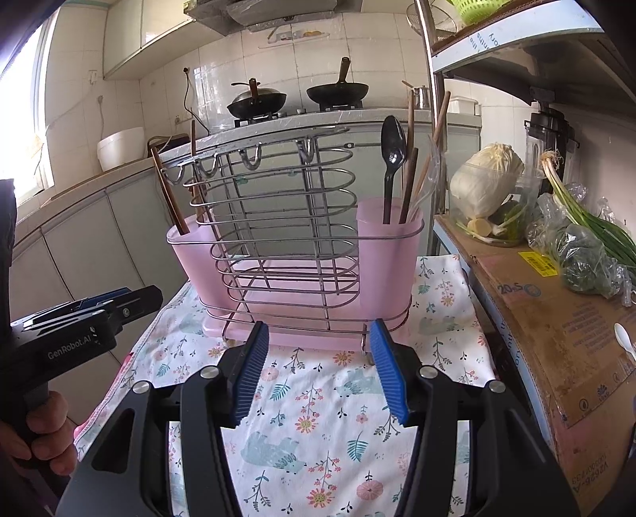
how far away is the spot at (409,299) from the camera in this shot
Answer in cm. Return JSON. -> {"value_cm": 23.8}
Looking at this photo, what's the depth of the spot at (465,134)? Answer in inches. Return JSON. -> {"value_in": 31.6}
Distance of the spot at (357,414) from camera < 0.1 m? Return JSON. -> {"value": false}
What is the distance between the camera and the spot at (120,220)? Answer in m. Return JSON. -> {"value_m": 0.771}
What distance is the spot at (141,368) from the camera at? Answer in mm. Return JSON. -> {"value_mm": 262}
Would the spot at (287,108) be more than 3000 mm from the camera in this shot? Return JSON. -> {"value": false}
